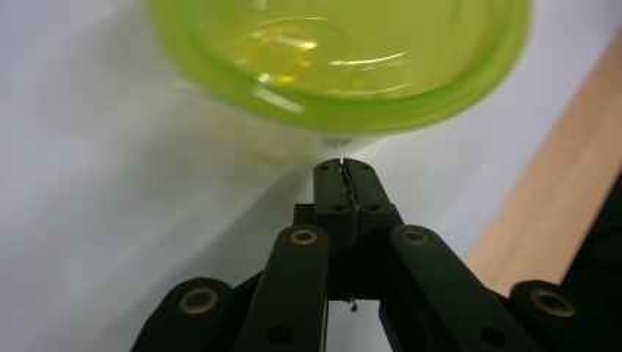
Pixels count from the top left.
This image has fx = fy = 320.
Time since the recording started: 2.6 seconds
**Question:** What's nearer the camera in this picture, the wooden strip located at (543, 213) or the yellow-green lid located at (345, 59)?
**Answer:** the yellow-green lid

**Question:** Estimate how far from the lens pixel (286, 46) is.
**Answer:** 0.130 meters

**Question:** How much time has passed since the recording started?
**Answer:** 2.6 seconds have passed since the recording started.

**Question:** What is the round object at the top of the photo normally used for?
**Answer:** Holding food or other items

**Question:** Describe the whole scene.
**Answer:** A black gripper with brass-coloured rings at its joints reaches in from the bottom of the view. Just beyond its tips is a container with a shiny yellow-green top, resting on a plain white surface. A light wooden strip runs along the right side, with a dark area beyond it.

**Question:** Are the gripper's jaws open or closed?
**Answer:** Closed

